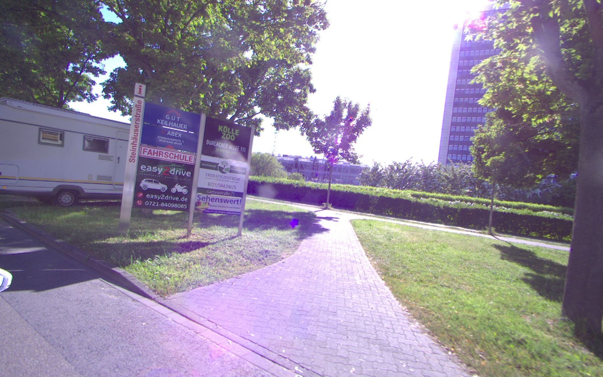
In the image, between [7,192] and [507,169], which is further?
[507,169]

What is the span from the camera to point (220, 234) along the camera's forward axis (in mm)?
8128

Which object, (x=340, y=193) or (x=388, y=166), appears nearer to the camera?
(x=340, y=193)

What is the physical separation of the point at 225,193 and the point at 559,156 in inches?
432

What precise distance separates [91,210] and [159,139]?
15.4 ft

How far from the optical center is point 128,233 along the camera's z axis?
663cm

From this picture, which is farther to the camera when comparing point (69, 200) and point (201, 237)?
point (69, 200)

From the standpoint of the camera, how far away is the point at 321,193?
25.9 meters

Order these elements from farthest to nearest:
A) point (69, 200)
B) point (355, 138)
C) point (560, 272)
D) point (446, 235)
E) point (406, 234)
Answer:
1. point (355, 138)
2. point (446, 235)
3. point (406, 234)
4. point (69, 200)
5. point (560, 272)

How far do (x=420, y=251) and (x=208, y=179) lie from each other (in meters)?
6.61

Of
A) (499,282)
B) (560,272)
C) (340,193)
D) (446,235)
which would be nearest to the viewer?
(499,282)

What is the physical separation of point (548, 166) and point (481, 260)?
4493 millimetres

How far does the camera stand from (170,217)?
10528 mm

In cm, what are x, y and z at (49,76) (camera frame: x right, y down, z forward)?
(-764, -348, 935)

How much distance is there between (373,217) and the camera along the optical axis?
1994 cm

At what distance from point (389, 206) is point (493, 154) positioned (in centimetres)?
1124

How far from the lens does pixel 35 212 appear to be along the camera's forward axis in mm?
8416

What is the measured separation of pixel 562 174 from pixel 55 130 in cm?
1451

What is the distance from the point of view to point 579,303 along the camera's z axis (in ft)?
12.9

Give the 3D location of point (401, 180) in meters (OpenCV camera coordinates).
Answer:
(13.03, -2.10, 40.96)

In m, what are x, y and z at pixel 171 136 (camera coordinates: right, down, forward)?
(-2.99, -1.33, 7.06)

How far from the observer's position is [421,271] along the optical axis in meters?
6.77

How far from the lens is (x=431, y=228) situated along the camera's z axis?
17398mm
